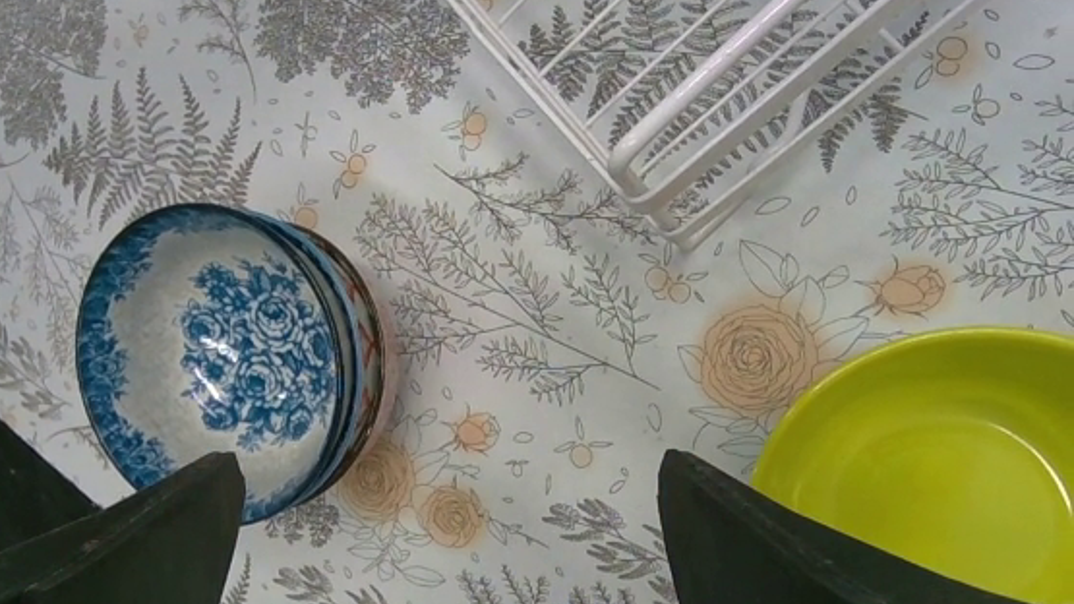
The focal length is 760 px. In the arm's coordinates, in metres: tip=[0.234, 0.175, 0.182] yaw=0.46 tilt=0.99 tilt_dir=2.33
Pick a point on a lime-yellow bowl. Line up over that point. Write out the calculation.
Lime-yellow bowl: pixel (929, 450)
Spot straight below the gripper: (627, 439)
Gap right in the picture ≈ 0.100 m
Gap up in the picture ≈ -0.001 m
Picture right, in the arm's axes = (cos(yaw), sin(yaw)) = (cos(0.46), sin(0.46)) = (0.896, 0.444)
Picture up, in the arm's axes = (-sin(yaw), cos(yaw)) = (-0.444, 0.896)
Move = gap right × picture right + gap up × picture up = 0.100 × (0.896, 0.444) + (-0.001) × (-0.444, 0.896) = (0.090, 0.044) m
Target = tip + move = (0.234, 0.175) + (0.090, 0.044) = (0.324, 0.219) m
Length of the move = √(0.090² + 0.044²) = 0.100 m
Lined up to begin with (within 0.02 m)? 0.100 ≥ 0.02, so no
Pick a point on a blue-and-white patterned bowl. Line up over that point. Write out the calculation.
Blue-and-white patterned bowl: pixel (211, 333)
Spot straight below the gripper: (627, 439)
Gap right in the picture ≈ -0.164 m
Gap up in the picture ≈ 0.045 m
Picture right, in the arm's axes = (cos(yaw), sin(yaw)) = (cos(0.46), sin(0.46)) = (0.896, 0.444)
Picture up, in the arm's axes = (-sin(yaw), cos(yaw)) = (-0.444, 0.896)
Move = gap right × picture right + gap up × picture up = -0.164 × (0.896, 0.444) + 0.045 × (-0.444, 0.896) = (-0.167, -0.032) m
Target = tip + move = (0.234, 0.175) + (-0.167, -0.032) = (0.067, 0.143) m
Length of the move = √((-0.167)² + (-0.032)²) = 0.170 m
Lined up to begin with (within 0.02 m)? 0.170 ≥ 0.02, so no
